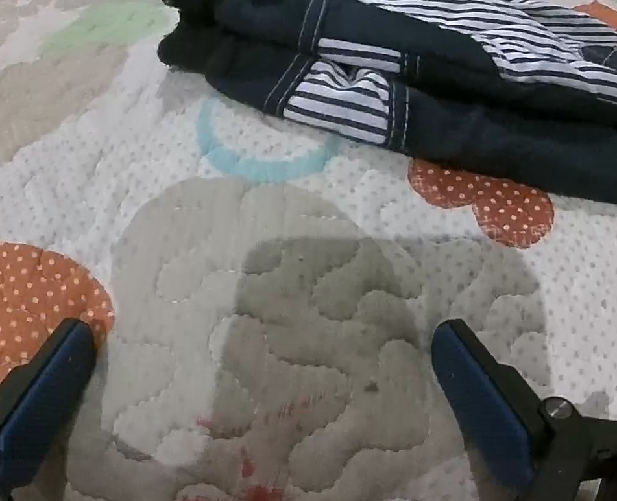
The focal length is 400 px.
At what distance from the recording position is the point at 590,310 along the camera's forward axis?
0.358 feet

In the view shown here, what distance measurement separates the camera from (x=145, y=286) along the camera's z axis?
111 mm

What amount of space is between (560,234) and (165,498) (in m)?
0.149

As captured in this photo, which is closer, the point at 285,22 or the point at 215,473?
the point at 215,473

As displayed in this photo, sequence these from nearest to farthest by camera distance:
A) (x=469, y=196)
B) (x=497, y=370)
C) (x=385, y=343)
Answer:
(x=497, y=370) → (x=385, y=343) → (x=469, y=196)

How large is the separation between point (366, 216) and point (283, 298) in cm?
3.9

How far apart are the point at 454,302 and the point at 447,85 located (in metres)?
0.088

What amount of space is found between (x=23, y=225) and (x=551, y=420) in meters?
0.169

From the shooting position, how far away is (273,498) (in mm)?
82

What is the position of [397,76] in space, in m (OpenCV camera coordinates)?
(0.037, -0.067, 0.145)

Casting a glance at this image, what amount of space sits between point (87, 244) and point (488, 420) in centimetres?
12.7

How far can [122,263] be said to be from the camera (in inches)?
4.51

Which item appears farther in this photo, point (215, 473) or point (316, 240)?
point (316, 240)

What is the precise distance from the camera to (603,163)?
0.443 feet

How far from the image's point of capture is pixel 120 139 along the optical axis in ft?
0.483

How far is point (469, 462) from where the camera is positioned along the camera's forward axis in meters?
0.086

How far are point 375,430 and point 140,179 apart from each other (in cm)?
11.4

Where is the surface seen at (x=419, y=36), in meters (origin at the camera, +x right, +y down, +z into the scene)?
(0.049, -0.087, 0.145)

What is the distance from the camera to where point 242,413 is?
93 millimetres

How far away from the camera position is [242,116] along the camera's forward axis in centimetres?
15.5

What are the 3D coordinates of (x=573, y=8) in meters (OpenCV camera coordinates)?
(0.263, -0.216, 0.265)

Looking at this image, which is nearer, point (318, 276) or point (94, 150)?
point (318, 276)

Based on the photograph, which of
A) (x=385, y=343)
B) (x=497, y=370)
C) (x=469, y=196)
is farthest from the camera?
(x=469, y=196)
